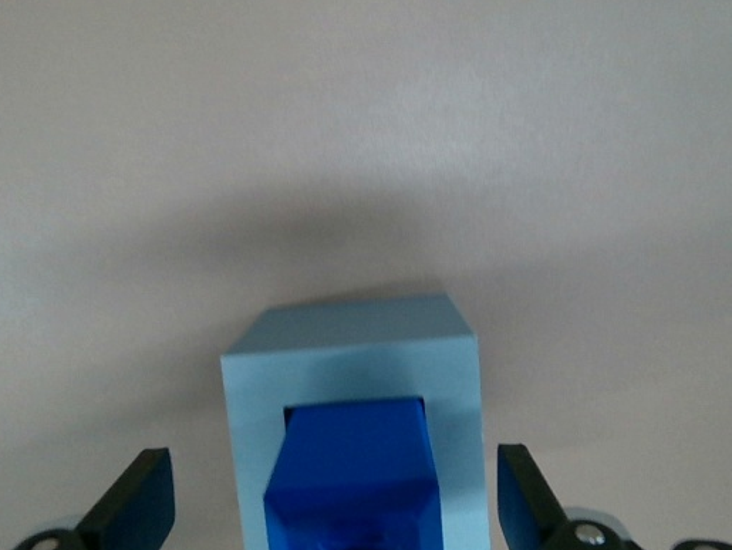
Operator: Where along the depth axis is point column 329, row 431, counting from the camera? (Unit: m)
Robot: 0.175 metres
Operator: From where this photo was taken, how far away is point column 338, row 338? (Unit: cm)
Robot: 20.4 centimetres
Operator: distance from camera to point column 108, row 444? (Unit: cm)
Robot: 28.3 centimetres
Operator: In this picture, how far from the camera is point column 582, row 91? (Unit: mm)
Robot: 252 millimetres
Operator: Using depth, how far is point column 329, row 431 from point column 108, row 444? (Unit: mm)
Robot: 165 millimetres
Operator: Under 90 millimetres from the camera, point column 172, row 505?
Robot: no
